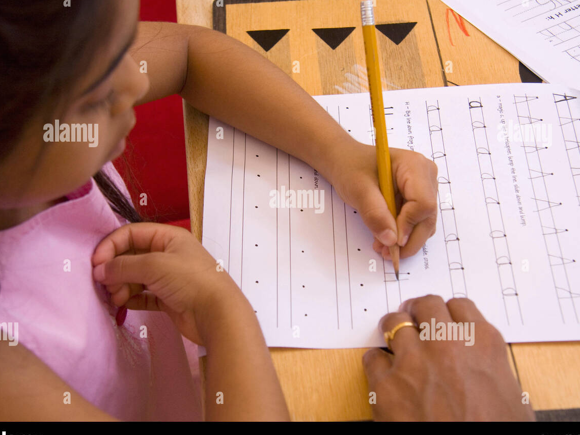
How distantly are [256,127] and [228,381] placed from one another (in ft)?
0.98

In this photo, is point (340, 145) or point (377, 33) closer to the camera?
point (340, 145)

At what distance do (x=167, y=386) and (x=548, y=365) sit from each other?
48 cm

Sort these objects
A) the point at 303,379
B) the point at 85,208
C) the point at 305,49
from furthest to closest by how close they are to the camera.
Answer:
the point at 305,49 > the point at 85,208 > the point at 303,379

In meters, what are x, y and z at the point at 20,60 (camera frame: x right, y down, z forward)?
(-0.20, -0.12, 0.39)

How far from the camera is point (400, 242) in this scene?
502 mm

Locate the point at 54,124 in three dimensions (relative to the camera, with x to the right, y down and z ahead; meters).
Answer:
(-0.20, -0.08, 0.44)

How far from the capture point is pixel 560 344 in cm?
46

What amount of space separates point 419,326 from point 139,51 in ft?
1.51

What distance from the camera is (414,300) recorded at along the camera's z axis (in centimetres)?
48

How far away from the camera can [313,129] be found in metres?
0.58

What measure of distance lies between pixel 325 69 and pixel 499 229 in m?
0.30

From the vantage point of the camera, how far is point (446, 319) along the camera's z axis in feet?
1.51

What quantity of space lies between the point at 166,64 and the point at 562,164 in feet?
1.57

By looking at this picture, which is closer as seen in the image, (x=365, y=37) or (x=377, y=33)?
(x=365, y=37)

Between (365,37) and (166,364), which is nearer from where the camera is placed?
(365,37)

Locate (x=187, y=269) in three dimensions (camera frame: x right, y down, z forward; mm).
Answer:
(-101, 51, 500)

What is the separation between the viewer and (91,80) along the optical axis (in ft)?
1.42

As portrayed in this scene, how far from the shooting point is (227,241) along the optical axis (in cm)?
53

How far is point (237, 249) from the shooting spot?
1.73 ft

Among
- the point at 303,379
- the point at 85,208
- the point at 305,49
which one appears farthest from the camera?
the point at 305,49

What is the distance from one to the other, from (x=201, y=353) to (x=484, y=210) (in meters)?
0.33

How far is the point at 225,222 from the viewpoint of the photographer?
543mm
